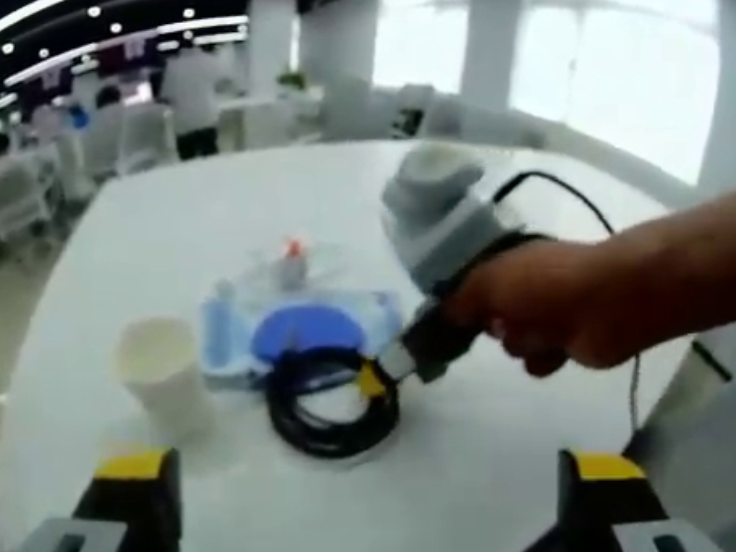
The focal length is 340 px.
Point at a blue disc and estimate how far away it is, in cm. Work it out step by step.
Location: (298, 327)
Edge pixels: (253, 337), (358, 323)
Span in pixels = √((358 − 253)² + (337 − 323)²) = 106 px
Real span ≈ 10.7 cm
Depth = focal length × real span / span in pixels = 340 × 10.7 / 106 = 34.3 cm
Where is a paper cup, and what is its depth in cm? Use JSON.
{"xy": [154, 356], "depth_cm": 21.1}
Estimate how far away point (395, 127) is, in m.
2.343
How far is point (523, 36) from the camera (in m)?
1.939
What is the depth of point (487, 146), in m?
1.389
